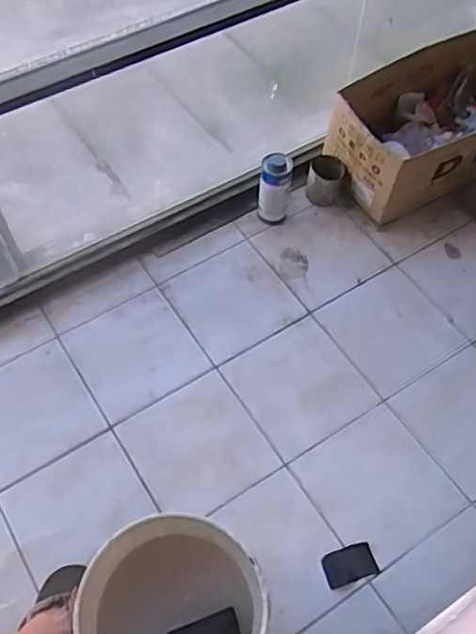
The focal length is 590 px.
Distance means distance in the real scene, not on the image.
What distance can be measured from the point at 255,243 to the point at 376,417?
24.18 inches

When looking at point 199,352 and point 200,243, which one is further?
point 200,243

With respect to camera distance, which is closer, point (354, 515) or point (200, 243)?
point (354, 515)

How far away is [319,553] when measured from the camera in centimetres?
130.4

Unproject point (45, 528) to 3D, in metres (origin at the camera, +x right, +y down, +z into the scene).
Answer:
(-0.432, 0.475, 1.296)

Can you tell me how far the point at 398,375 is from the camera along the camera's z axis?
1537mm

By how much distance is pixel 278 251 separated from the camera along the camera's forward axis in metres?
1.740

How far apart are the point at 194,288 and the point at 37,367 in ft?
1.575

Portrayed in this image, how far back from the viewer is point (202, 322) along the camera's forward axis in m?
1.622

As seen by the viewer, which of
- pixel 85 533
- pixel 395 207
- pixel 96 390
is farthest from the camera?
pixel 395 207

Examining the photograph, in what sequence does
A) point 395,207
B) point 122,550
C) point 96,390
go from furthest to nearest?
1. point 395,207
2. point 96,390
3. point 122,550

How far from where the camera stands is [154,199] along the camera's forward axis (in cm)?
178.0

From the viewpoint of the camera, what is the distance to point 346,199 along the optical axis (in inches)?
70.41

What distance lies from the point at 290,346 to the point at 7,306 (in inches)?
31.35

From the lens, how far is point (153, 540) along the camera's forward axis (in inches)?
42.47

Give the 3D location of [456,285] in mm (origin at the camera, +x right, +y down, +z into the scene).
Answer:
(615, -89, 1691)

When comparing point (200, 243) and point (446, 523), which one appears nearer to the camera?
point (446, 523)

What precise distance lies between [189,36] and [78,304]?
792 mm

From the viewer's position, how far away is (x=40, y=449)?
4.695 feet

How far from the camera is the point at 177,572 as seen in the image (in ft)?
3.483

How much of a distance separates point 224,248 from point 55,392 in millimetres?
630

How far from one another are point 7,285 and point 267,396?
0.785 meters

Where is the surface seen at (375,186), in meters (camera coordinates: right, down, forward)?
(0.384, -0.365, 1.685)
